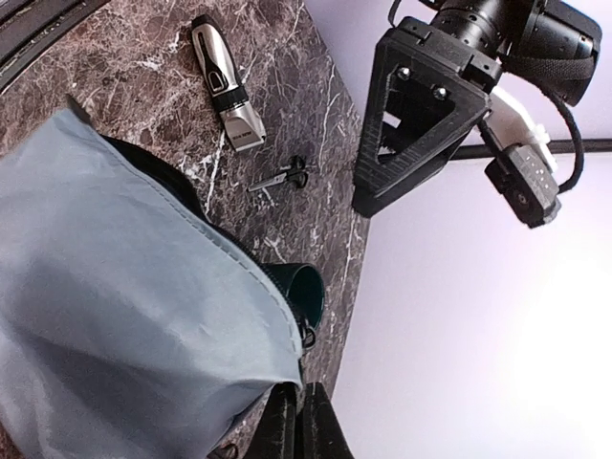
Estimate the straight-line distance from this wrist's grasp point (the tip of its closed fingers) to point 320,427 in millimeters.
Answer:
27

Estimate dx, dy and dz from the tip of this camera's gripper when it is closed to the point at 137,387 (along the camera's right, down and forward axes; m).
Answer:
(-0.086, 0.032, 0.054)

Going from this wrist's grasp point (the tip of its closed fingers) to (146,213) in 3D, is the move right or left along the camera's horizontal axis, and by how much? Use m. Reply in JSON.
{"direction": "left", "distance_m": 0.088}

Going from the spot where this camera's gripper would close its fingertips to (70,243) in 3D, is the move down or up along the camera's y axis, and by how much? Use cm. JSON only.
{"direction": "up", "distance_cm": 4.4}

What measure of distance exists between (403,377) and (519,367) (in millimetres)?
247

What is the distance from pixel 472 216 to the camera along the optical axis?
74.3cm

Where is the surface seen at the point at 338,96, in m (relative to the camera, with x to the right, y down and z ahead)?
(0.091, -0.299, 0.687)

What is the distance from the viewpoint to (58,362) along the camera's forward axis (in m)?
0.15

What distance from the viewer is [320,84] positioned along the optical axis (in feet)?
2.01

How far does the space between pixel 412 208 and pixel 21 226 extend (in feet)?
2.75

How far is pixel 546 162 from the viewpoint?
0.528 feet

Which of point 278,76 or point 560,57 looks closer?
point 560,57

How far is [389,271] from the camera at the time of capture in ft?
2.52

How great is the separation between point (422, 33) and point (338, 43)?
1.986 feet

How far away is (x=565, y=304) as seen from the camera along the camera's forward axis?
0.52 metres

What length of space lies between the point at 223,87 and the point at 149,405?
12.26 inches

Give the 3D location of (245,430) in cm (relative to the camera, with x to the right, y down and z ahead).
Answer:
(-7.0, 27.1, 38.4)

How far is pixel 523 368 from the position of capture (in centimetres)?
50.4

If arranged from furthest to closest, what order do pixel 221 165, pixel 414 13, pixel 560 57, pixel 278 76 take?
1. pixel 414 13
2. pixel 278 76
3. pixel 221 165
4. pixel 560 57

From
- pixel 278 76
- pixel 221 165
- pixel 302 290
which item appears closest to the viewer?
pixel 221 165

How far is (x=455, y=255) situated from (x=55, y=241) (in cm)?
76.0

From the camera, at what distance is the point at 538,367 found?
48.7 centimetres

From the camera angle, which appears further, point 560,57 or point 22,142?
point 22,142

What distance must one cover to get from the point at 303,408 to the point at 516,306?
69.4 centimetres

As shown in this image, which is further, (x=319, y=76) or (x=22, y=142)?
(x=319, y=76)

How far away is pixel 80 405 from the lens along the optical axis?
144 mm

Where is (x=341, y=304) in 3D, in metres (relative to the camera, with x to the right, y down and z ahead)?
(0.092, 0.152, 0.658)
